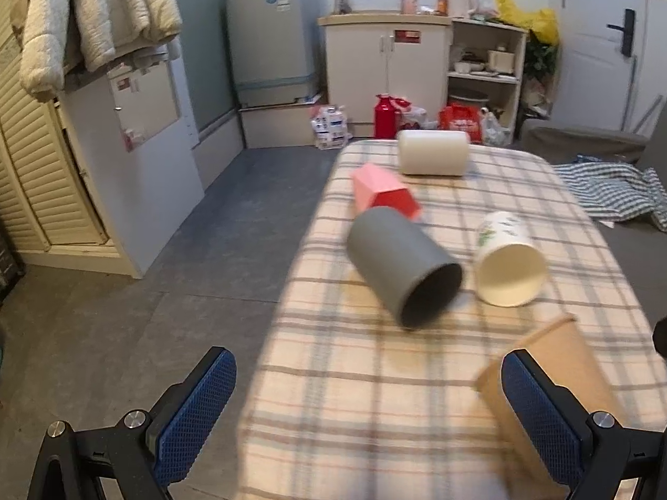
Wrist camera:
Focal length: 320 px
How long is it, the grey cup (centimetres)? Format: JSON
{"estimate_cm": 11.5}
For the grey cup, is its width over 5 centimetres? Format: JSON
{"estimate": true}
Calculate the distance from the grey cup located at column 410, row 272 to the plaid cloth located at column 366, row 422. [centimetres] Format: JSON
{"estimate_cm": 11.7}
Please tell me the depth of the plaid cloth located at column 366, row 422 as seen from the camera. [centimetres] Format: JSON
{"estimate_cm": 21.6}
